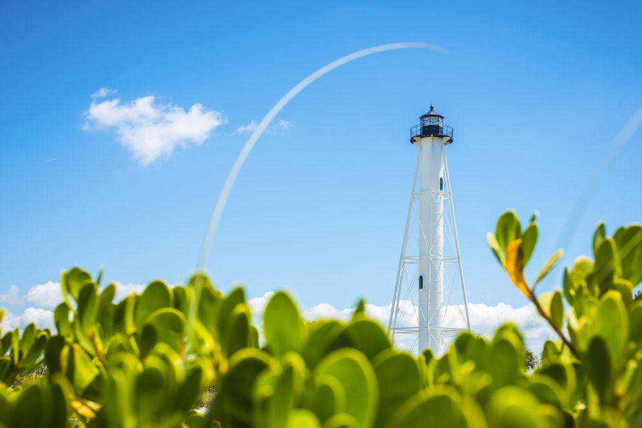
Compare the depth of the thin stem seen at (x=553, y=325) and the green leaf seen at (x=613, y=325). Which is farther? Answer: The thin stem.
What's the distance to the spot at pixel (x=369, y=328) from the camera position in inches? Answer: 29.7 inches.
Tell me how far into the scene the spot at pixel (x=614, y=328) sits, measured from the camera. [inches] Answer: 31.1 inches.
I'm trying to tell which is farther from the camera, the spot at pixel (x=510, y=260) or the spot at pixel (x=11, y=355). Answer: The spot at pixel (x=11, y=355).
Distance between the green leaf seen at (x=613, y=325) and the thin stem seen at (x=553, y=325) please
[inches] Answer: 6.3 inches.
